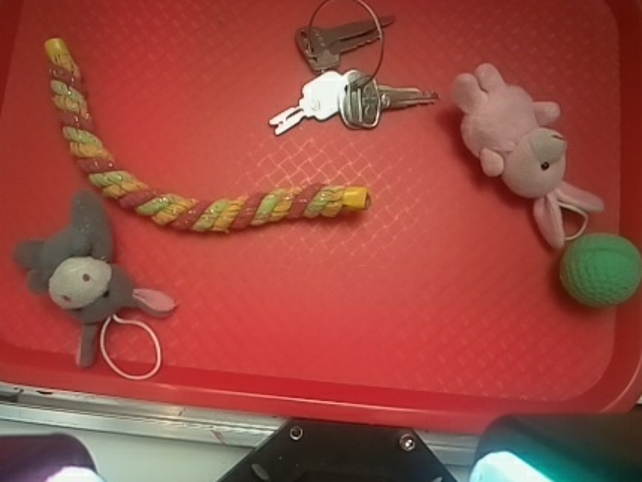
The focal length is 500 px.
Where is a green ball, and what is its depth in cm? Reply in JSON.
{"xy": [599, 268], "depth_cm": 26.3}
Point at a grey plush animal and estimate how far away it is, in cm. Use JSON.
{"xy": [77, 268], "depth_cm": 24.7}
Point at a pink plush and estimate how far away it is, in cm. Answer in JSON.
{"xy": [518, 145], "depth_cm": 26.4}
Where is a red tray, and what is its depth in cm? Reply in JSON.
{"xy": [268, 348], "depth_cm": 28.4}
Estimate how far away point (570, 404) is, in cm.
27.6
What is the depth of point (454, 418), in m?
0.268
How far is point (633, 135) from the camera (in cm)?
28.4
